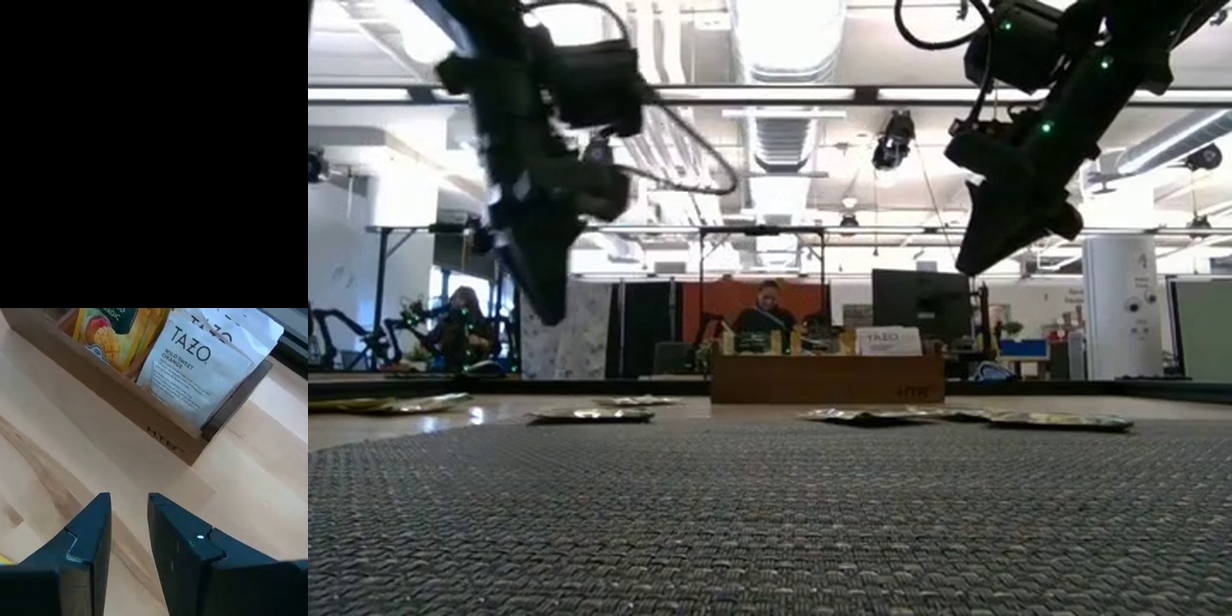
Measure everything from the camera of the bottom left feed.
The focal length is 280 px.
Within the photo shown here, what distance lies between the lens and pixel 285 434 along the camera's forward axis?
0.260 metres

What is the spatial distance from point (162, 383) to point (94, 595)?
0.178 meters

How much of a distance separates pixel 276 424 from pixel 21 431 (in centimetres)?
22.7

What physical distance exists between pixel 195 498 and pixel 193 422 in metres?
0.065

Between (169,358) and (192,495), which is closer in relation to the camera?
(169,358)

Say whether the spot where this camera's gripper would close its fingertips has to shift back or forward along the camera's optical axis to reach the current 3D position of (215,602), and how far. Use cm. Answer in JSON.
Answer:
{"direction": "back", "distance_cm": 4.9}

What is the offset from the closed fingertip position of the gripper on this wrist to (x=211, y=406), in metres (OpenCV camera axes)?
(0.047, -0.057, 0.092)

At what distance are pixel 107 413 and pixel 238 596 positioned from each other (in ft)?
0.719

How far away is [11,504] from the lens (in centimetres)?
21.9

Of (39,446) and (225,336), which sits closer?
(225,336)

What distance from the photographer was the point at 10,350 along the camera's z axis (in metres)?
0.266

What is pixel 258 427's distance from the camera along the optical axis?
0.853 ft

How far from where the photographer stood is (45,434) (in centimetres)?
24.1

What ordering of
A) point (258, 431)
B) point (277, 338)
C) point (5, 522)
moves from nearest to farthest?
point (277, 338) < point (5, 522) < point (258, 431)

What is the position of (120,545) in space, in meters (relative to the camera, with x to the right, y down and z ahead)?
(-0.026, 0.066, 0.219)

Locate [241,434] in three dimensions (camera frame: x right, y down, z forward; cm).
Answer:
(7.4, -2.4, 25.7)

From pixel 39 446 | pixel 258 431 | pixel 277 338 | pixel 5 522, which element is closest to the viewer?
pixel 277 338

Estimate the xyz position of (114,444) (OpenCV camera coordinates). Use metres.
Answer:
(-0.036, -0.016, 0.244)

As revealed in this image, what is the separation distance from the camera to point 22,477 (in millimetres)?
227

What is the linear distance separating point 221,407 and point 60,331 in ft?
0.473

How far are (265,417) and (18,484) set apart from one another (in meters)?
0.224

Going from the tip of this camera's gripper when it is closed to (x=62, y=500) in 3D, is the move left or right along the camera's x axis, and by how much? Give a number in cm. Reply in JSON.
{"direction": "left", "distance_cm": 6.9}

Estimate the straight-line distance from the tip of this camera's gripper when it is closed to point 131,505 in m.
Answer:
0.121

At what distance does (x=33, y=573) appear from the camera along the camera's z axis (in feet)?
0.104

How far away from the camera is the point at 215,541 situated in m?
0.071

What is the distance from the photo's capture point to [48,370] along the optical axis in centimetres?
26.2
